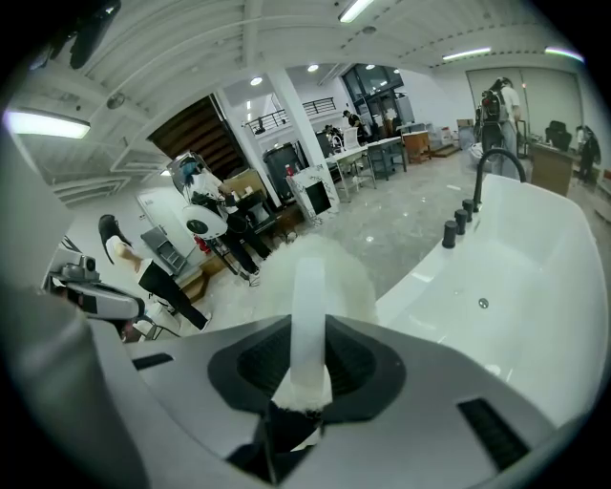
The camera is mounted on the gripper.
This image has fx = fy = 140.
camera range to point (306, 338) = 0.09 meters
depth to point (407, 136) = 2.56 meters
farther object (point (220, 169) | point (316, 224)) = Point (220, 169)
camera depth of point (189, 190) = 1.10 meters
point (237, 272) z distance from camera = 2.03 meters
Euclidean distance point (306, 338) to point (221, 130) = 3.76 meters
